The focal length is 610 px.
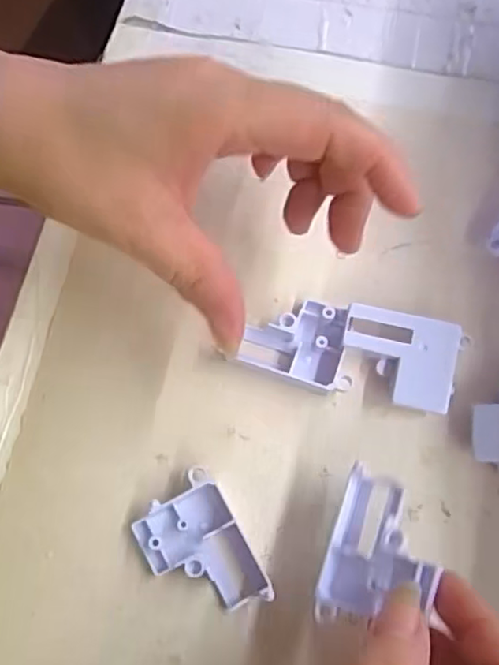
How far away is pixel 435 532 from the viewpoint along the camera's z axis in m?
0.23

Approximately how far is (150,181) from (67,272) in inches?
3.50

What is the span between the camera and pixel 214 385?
247mm

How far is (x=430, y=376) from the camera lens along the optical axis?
0.23 m

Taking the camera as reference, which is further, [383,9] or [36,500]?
[383,9]

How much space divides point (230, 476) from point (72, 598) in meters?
0.07

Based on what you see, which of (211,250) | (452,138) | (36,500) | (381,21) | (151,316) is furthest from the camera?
(381,21)

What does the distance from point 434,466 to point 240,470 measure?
3.00 inches

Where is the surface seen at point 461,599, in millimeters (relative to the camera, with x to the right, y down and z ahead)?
(67, 85, 184)

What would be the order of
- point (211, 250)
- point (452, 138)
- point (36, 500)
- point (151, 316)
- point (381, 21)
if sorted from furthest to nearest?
point (381, 21) > point (452, 138) > point (151, 316) > point (36, 500) > point (211, 250)

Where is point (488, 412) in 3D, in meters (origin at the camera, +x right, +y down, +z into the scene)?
(0.090, 0.032, 0.228)

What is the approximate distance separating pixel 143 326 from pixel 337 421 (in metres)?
0.09

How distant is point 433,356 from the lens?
0.777ft

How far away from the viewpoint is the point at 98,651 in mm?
213

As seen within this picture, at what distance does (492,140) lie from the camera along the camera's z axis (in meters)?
0.28

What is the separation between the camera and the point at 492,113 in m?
0.29

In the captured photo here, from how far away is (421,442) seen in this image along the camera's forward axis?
0.785 feet

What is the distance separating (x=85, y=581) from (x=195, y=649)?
48mm

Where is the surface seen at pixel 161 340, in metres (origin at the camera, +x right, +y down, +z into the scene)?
(-0.036, 0.006, 0.257)

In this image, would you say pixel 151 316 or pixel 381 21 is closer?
pixel 151 316

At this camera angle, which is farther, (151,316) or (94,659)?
(151,316)

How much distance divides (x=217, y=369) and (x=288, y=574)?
0.09 meters

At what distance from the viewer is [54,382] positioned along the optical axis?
253 mm
